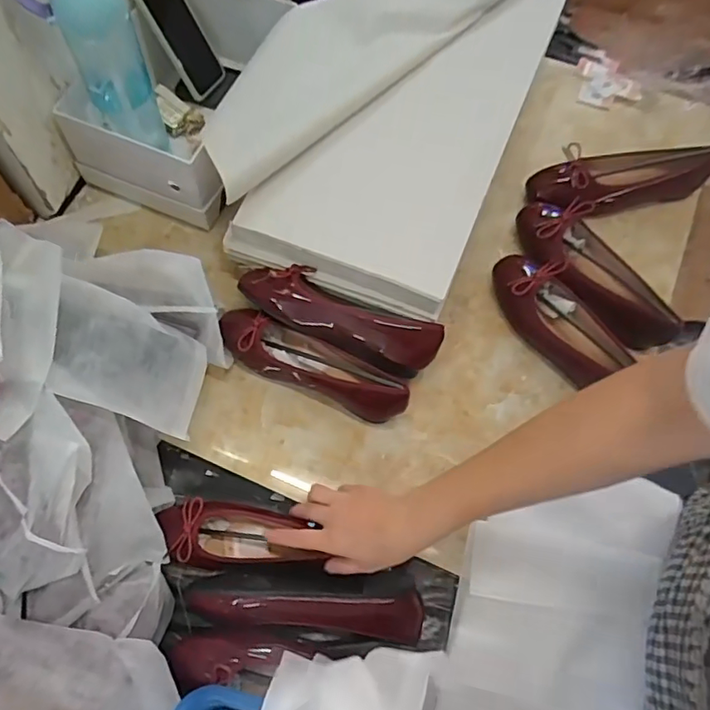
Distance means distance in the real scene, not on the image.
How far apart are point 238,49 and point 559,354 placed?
634 mm

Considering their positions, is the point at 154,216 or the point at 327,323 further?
the point at 154,216

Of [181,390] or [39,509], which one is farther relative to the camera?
[181,390]

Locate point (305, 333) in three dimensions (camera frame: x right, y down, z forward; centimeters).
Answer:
(-6.1, -2.2, 64.5)

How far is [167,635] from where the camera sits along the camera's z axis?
54.8 cm

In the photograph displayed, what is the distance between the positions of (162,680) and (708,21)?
1.279m

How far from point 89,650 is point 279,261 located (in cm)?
46.5

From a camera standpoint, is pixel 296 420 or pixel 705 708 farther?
pixel 296 420

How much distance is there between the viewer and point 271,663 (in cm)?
50.5

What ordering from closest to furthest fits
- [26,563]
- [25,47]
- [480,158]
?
[26,563]
[25,47]
[480,158]

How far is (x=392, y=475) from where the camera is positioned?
623 mm

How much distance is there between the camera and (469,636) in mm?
553

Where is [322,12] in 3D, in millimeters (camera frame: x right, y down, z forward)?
(-45, -417, 715)

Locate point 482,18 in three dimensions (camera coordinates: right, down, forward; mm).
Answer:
(163, -439, 785)

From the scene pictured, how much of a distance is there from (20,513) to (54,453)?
5.9 cm

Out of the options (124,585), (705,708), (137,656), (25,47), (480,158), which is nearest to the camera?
(705,708)

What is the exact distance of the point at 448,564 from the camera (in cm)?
58.5

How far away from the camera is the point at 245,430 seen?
0.636m

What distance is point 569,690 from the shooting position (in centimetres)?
54.1

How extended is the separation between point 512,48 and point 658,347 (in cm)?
45.7

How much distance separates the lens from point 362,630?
0.542m

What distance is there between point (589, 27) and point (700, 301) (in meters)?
0.493

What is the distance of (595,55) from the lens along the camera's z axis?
93.1 cm
